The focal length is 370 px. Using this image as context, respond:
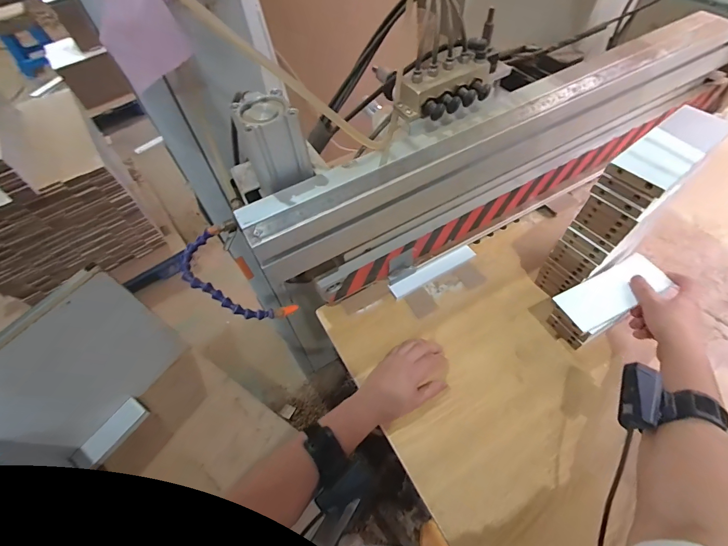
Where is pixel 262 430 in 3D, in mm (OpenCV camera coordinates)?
(-246, 380, 883)

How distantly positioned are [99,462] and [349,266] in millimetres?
783

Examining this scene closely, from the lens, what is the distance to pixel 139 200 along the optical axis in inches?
64.42

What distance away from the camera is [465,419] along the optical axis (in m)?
0.512

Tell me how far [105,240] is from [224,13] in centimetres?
150.5

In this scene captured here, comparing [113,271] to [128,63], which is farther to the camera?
[113,271]

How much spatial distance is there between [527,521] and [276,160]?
0.520 metres

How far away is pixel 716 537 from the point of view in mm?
292

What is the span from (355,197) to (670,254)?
571 millimetres

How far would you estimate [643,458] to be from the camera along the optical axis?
1.223 feet

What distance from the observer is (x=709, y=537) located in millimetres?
293

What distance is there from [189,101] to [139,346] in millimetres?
588

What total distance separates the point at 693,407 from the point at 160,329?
96.3cm

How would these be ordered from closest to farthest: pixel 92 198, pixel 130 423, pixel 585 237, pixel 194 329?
pixel 585 237 → pixel 130 423 → pixel 92 198 → pixel 194 329

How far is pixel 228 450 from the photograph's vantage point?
863 mm

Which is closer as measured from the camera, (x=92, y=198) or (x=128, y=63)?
(x=128, y=63)

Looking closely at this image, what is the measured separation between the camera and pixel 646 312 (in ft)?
1.612

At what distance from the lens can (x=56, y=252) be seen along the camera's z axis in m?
1.559

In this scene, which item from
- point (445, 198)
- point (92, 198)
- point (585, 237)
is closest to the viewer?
point (585, 237)

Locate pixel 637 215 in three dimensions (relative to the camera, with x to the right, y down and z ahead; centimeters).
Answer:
(30.9, -6.6, 41.3)

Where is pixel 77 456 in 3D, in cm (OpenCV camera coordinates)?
(-65.8, 42.3, 84.0)

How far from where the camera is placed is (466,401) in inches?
20.68
